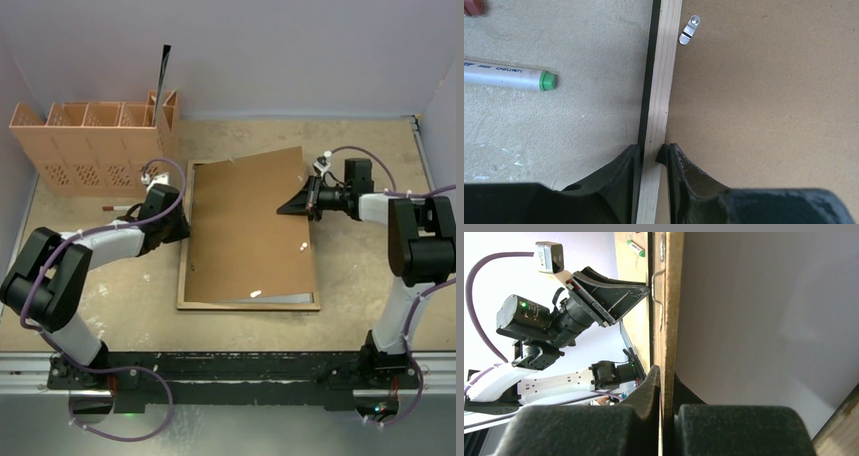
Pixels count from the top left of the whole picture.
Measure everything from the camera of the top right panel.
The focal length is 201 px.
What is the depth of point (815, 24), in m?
0.208
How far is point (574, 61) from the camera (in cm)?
13.5
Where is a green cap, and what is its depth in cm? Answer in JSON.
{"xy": [548, 81], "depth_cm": 12.3}
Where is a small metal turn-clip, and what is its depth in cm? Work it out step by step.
Pixel: (689, 28)
Edge pixels: (681, 44), (697, 15)
Apparent size = sqrt((697 - 681)^2 + (44 - 15)^2) = 33 px
Physical size ≈ 2.6 cm
Depth = focal length * physical size / apparent size = 201 * 2.6 / 33 = 15.8 cm
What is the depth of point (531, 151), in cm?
13.5
